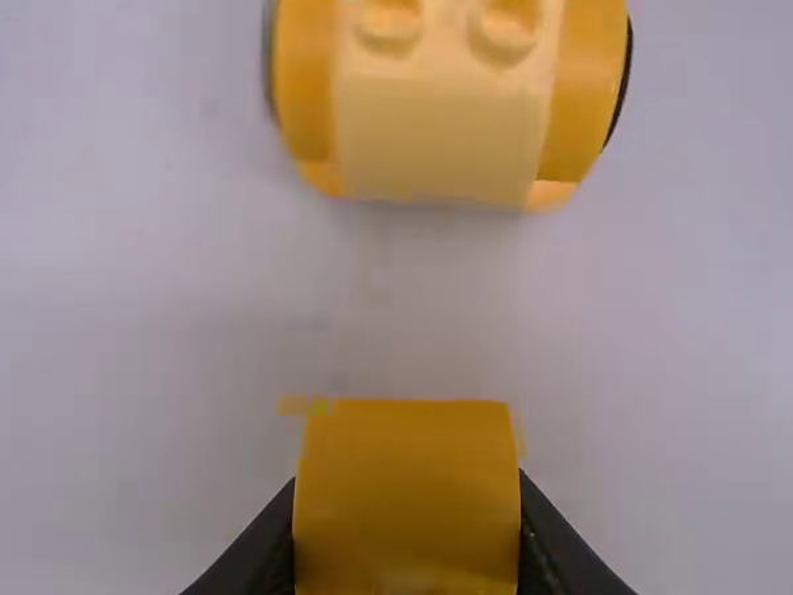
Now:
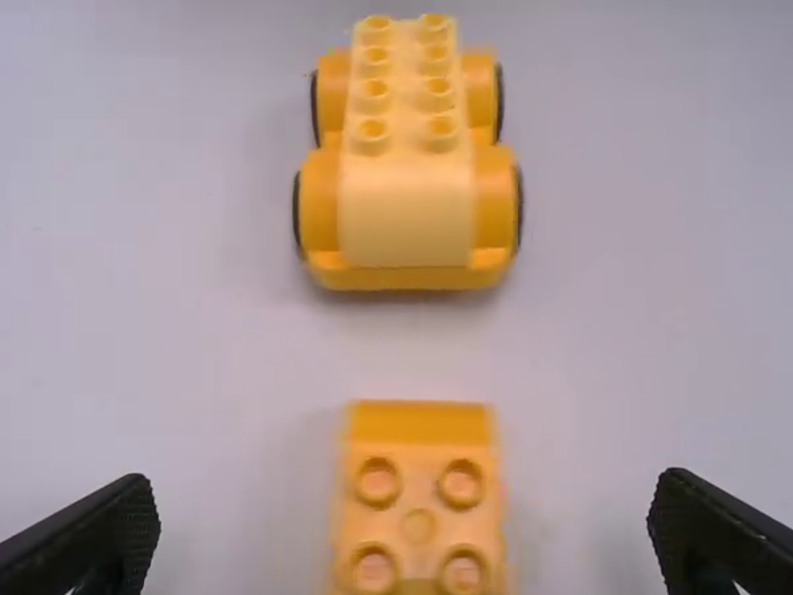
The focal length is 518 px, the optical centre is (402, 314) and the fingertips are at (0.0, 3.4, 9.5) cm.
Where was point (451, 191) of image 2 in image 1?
[517, 117]
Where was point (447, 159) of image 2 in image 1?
[517, 71]
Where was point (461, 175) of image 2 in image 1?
[538, 95]
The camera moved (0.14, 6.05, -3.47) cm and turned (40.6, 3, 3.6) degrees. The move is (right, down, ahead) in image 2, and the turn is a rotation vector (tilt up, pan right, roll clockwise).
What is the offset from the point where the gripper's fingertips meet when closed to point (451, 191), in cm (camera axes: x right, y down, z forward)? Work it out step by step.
Same point in image 1: (517, 117)
Lens distortion: small
Corrected for the turn = (517, 117) rotated by (-40.6, -3, -3.6) degrees = (486, 494)
Parallax in y = 494 - 191 = 303 px
Pixels from centre = 494 - 314 = 180 px
Depth = (focal length * move down - pixels from centre * move ahead) / parallax = (518 * 6.05 - 180 * (-3.47)) / 303 = (3133.9 - (-624.6)) / 303 = 3758.5 / 303 = 12.4 cm
Right of the camera = (x - centre x) * depth / focal length = (451 - 402) * 12.4 / 518 = 1.2 cm
Down from the camera = (y - centre y) * depth / focal length = (191 - 314) * 12.4 / 518 = -2.9 cm
Offset = (right, down, depth) - fingertips = (1.2, -2.9, 12.4) - (0.0, 3.4, 9.5) = (1.2, -6.3, 2.9) cm
Would closing now pinch that exact spot? no
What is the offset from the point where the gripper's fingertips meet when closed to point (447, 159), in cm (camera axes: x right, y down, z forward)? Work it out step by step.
Same point in image 1: (517, 71)
Lens distortion: small
Corrected for the turn = (517, 71) rotated by (-40.6, -3, -3.6) degrees = (479, 452)
Parallax in y = 452 - 159 = 293 px
Pixels from centre = 452 - 314 = 138 px
Depth = (focal length * move down - pixels from centre * move ahead) / parallax = (518 * 6.05 - 138 * (-3.47)) / 293 = (3133.9 - (-478.86)) / 293 = 3612.76 / 293 = 12.3 cm
Right of the camera = (x - centre x) * depth / focal length = (447 - 402) * 12.3 / 518 = 1.1 cm
Down from the camera = (y - centre y) * depth / focal length = (159 - 314) * 12.3 / 518 = -3.7 cm
Offset = (right, down, depth) - fingertips = (1.1, -3.7, 12.3) - (0.0, 3.4, 9.5) = (1.1, -7.1, 2.8) cm
Would closing now pinch that exact spot? no
